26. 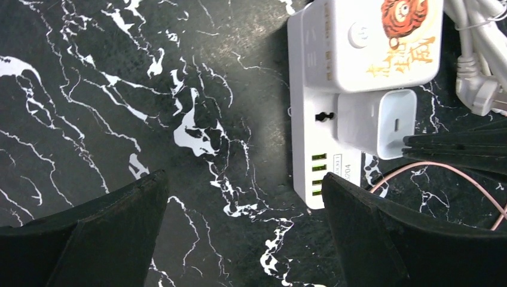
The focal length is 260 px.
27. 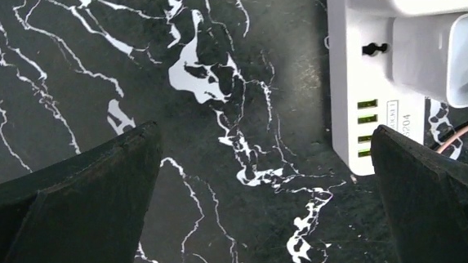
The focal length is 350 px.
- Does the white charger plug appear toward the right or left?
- Right
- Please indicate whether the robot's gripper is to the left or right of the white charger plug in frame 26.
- Left
